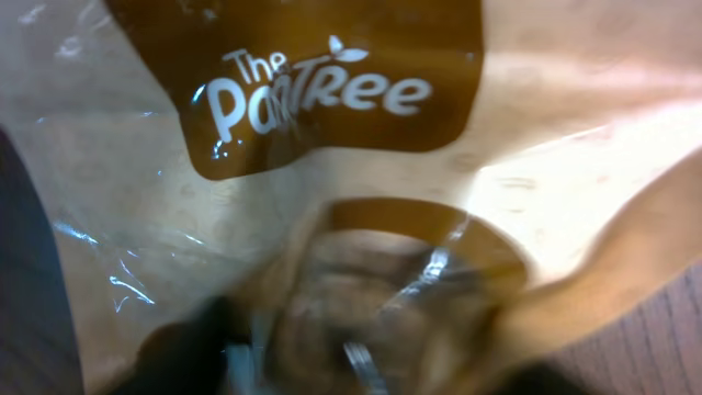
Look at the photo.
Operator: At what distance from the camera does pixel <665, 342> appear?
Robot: The depth is 10 cm.
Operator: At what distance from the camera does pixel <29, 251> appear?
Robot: The depth is 10 cm.
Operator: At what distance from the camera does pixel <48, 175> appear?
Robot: The depth is 9 cm.
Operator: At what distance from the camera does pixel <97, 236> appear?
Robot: The depth is 9 cm.
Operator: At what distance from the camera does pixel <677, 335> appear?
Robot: The depth is 10 cm.
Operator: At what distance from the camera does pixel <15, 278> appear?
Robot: The depth is 10 cm.
